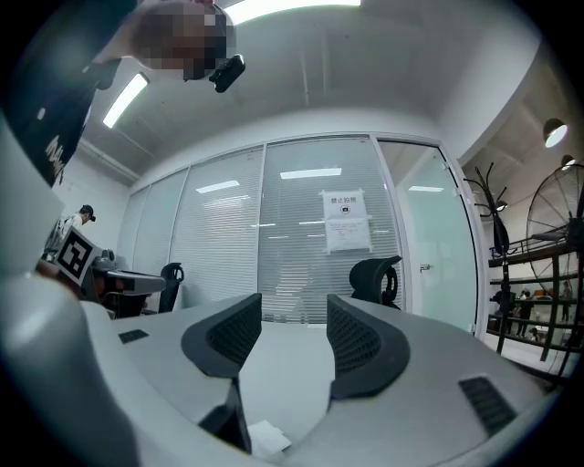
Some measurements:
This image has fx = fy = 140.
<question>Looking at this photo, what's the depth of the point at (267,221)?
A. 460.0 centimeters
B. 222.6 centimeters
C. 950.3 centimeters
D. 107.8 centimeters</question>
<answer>D</answer>
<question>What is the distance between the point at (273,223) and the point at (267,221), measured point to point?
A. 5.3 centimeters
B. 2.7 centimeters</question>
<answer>A</answer>
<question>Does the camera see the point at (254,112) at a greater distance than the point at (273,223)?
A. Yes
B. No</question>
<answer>A</answer>
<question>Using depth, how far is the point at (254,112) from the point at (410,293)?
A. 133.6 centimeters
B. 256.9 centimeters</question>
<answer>B</answer>
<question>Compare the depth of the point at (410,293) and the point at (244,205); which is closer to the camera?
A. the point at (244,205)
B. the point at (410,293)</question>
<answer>B</answer>
